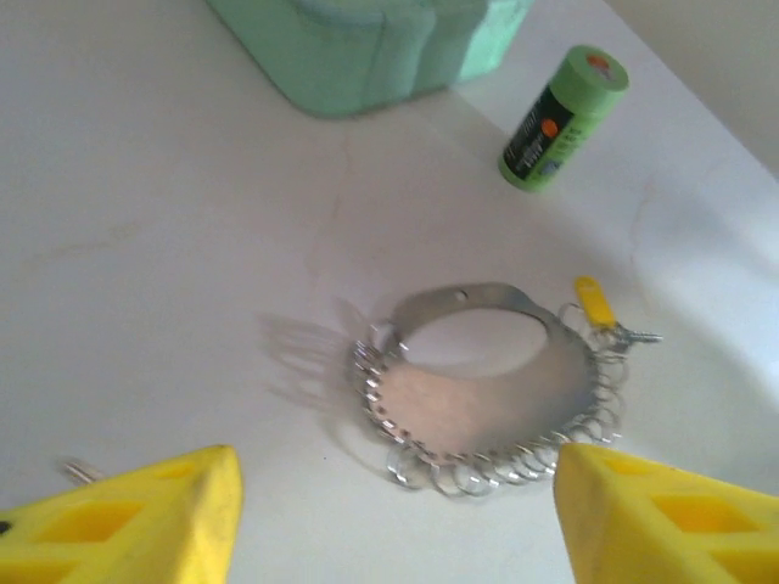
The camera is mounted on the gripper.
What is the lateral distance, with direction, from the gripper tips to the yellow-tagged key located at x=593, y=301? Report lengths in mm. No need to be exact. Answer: right: 154 millimeters
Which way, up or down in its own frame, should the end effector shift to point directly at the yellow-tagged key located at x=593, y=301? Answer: down
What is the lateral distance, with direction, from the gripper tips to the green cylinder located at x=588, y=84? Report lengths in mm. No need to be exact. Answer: right: 131 millimeters
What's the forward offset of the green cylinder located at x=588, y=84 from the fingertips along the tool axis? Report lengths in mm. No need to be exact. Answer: 284 millimeters
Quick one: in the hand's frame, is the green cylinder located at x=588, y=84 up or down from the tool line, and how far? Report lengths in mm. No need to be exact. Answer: up: 59 millimeters
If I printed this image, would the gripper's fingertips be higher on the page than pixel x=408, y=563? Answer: yes
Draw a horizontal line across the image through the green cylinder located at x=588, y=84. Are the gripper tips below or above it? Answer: below
